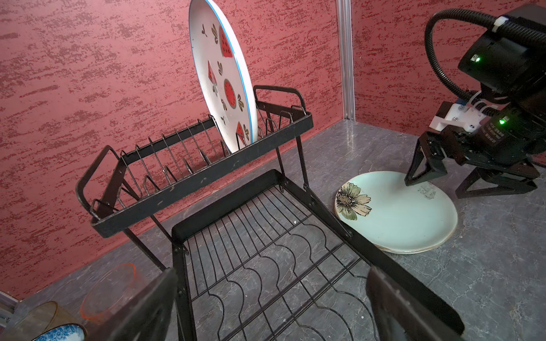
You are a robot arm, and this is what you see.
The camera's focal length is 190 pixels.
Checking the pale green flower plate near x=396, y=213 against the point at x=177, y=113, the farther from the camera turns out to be the point at x=177, y=113.
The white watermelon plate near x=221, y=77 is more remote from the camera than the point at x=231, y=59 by 51 mm.
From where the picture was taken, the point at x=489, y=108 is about 261 mm away.
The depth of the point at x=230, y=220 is 469 mm.
